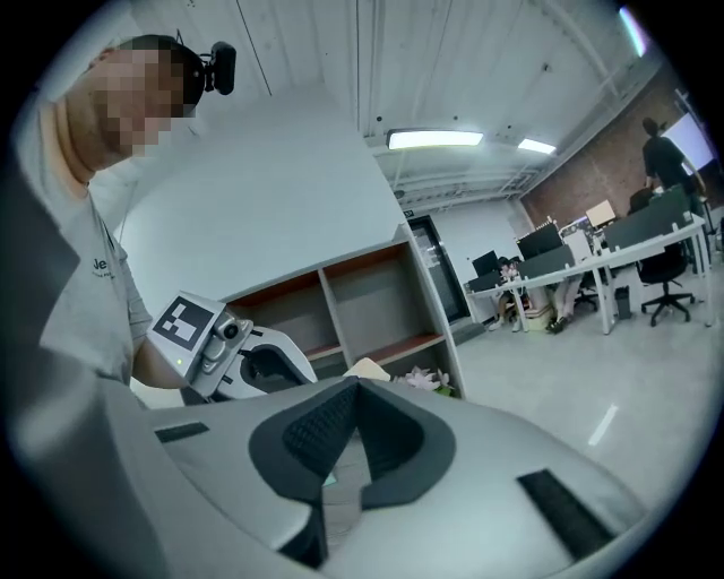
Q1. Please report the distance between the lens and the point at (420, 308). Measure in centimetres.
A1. The depth is 50.1 centimetres.

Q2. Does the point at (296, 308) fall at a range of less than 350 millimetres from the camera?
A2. no

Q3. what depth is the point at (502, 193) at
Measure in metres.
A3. It's about 3.059 metres away.

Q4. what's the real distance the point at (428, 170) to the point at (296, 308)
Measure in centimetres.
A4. roughly 273.3 centimetres

